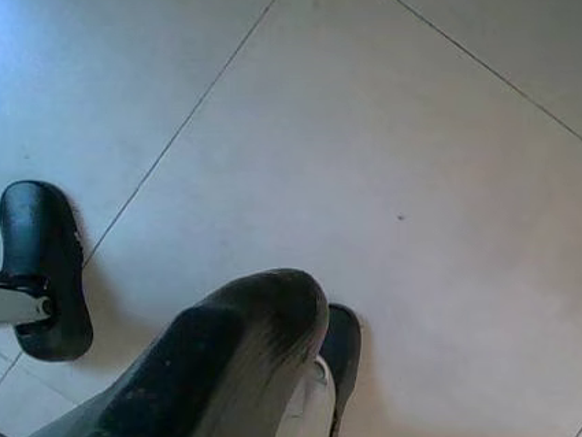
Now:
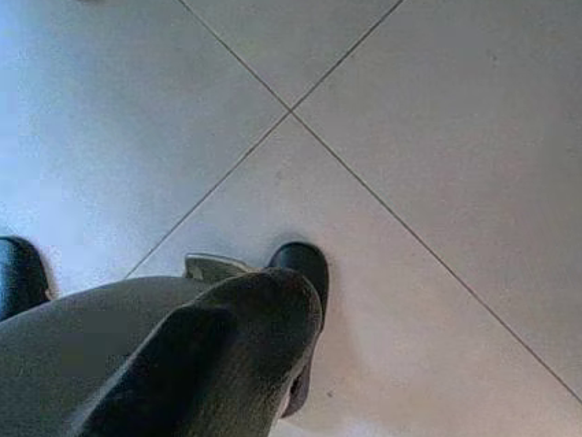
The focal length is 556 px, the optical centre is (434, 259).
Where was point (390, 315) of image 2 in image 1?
[447, 130]
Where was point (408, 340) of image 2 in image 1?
[469, 152]
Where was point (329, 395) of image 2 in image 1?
[400, 218]
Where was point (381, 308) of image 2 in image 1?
[436, 124]
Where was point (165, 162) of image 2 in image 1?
[204, 8]
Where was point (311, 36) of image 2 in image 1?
out of view
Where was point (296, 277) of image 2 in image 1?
on the gripper
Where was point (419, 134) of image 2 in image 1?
out of view
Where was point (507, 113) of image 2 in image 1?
out of view
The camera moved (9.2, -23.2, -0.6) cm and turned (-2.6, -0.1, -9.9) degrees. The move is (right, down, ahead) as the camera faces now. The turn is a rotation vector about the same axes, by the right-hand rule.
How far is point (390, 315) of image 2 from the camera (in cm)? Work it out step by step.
In image 1: (447, 130)
Lens distortion: small
Corrected for the turn = (447, 130) rotated by (2.6, 0.1, 9.9) degrees = (473, 108)
Shift in y = 108 - 315 = -207 px
Pixels from centre = 108 - 259 = -151 px
Depth = (focal length * move down - pixels from centre * move ahead) / shift = (556 * (-23.2) - (-151) * (-0.6)) / (-207) = (-12899.2 - 90.6) / (-207) = -12989.8 / (-207) = 62.8 cm
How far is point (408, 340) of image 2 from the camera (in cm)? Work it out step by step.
In image 1: (469, 152)
Lens distortion: small
Corrected for the turn = (469, 152) rotated by (2.6, 0.1, 9.9) degrees = (491, 134)
Shift in y = 134 - 340 = -206 px
Pixels from centre = 134 - 259 = -125 px
Depth = (focal length * move down - pixels from centre * move ahead) / shift = (556 * (-23.2) - (-125) * (-0.6)) / (-206) = (-12899.2 - 75) / (-206) = -12974.2 / (-206) = 63.0 cm
